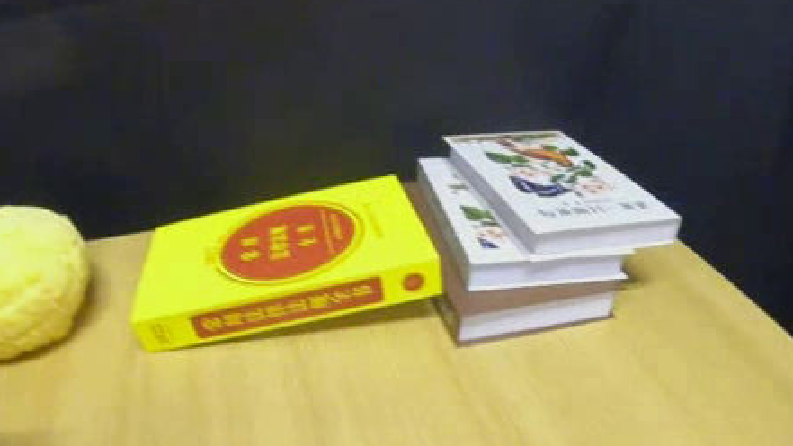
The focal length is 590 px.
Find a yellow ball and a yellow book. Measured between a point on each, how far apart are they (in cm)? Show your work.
Yellow ball: pixel (4, 283), depth: about 43.7 cm
Yellow book: pixel (292, 261), depth: about 49.4 cm
Gap in the image plane: about 23.9 cm
Depth gap = 49.4 - 43.7 = 5.7 cm
Straight-line distance = sqrt(gap in the image plane^2 + depth gap^2) = sqrt(23.9^2 + 5.7^2) = 24.6 cm
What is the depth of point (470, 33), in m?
0.649
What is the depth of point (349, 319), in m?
0.514
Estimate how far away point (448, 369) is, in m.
0.449
